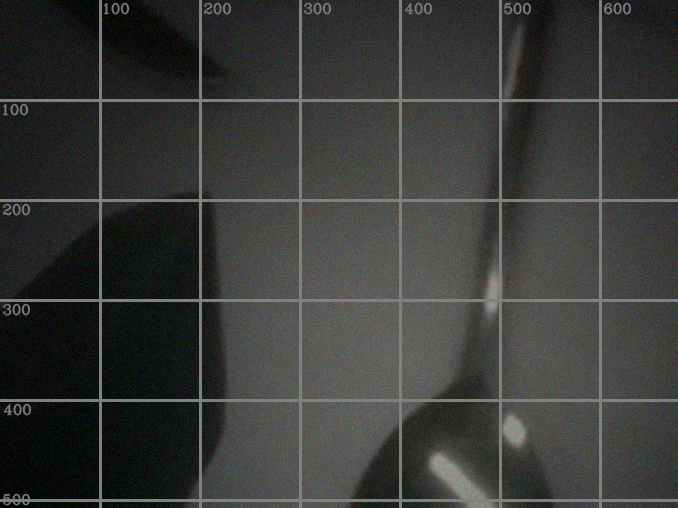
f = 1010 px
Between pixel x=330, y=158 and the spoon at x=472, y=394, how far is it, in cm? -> 6.9 centimetres
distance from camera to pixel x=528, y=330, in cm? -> 19.3 centimetres
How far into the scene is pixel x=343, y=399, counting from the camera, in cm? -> 19.6 centimetres
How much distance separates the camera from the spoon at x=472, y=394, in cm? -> 18.7 centimetres
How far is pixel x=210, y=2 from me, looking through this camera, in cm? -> 26.8 centimetres
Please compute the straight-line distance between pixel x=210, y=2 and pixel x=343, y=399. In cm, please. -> 12.4 centimetres
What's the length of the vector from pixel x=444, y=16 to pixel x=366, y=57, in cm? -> 2.2 centimetres
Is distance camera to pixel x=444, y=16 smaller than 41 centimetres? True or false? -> True
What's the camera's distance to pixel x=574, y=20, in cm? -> 23.4 centimetres
